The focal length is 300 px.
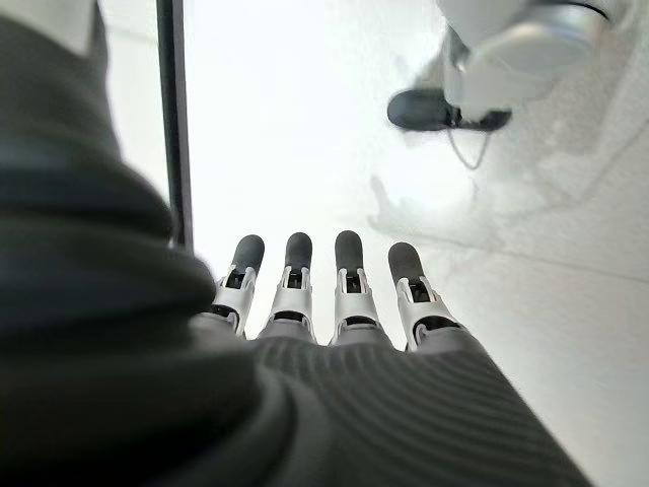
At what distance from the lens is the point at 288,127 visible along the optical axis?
51.1 centimetres

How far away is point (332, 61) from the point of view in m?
0.461

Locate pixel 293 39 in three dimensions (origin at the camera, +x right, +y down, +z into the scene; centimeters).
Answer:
(-0.7, -32.8, 47.3)

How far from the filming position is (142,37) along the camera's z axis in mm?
516

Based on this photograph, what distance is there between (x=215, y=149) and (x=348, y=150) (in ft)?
0.825

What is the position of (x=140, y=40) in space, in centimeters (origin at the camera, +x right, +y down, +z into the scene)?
(-27.2, -35.7, 51.4)

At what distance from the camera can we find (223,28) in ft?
1.660

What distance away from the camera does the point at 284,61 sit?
48.6cm

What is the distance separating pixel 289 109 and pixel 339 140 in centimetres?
10.1

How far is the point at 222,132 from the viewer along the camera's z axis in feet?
1.813

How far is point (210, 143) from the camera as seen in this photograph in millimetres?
565

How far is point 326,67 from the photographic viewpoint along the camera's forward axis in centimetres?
46.7

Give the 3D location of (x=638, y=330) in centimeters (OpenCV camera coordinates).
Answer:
(47.6, 11.7, 40.4)

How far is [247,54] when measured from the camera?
503 mm
